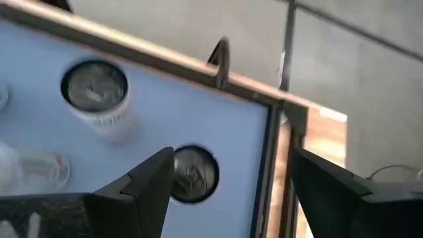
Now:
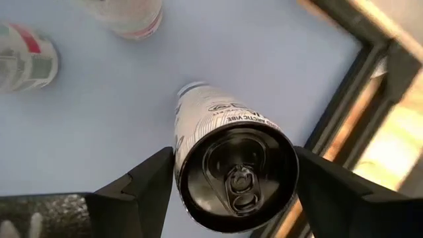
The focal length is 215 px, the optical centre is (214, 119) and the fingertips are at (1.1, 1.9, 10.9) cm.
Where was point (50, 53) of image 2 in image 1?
[66, 164]
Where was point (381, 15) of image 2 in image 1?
[269, 89]
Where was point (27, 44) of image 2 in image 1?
[56, 160]
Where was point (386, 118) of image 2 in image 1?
[302, 145]
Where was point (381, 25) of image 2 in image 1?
[271, 94]
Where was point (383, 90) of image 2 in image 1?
[291, 130]
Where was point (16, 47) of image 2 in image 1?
[53, 163]
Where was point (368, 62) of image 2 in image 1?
[273, 116]
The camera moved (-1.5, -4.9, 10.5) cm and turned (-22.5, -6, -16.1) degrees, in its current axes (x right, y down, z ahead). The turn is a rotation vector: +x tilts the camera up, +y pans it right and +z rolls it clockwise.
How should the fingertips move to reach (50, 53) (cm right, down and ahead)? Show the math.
Same point in image 1: (66, 164)
Lens distortion: small
Without the rotation = (66, 164) rotated by (22.5, 6, 16.1) degrees = (98, 41)
Shift in x = 98 - 50 = 48 px
Pixels from centre = 98 - 214 = -116 px
Depth = (focal length * move right - pixels from centre * move ahead) / shift = (215 * (-1.5) - (-116) * 10.5) / 48 = (-322.5 - (-1218)) / 48 = 895.5 / 48 = 18.7 cm
Right of the camera: about -14.5 cm
Down from the camera: about -5.8 cm
Offset = (right, down, depth) - fingertips = (-14.5, -5.8, 18.7) - (1.1, 1.9, 10.9) = (-15.6, -7.7, 7.8) cm
Is that point where the fingertips would close? no
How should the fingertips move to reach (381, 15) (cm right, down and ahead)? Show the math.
Same point in image 1: (269, 89)
Lens distortion: small
Without the rotation = (269, 89) rotated by (22.5, 6, 16.1) degrees = (323, 15)
Shift in x = 323 - 381 = -58 px
Pixels from centre = 323 - 214 = 109 px
Depth = (focal length * move right - pixels from centre * move ahead) / shift = (215 * (-1.5) - 109 * 10.5) / (-58) = (-322.5 - 1144.5) / (-58) = -1467 / (-58) = 25.3 cm
Right of the camera: about 20.0 cm
Down from the camera: about -12.4 cm
Offset = (right, down, depth) - fingertips = (20.0, -12.4, 25.3) - (1.1, 1.9, 10.9) = (18.9, -14.3, 14.4) cm
Is that point where the fingertips would close? no
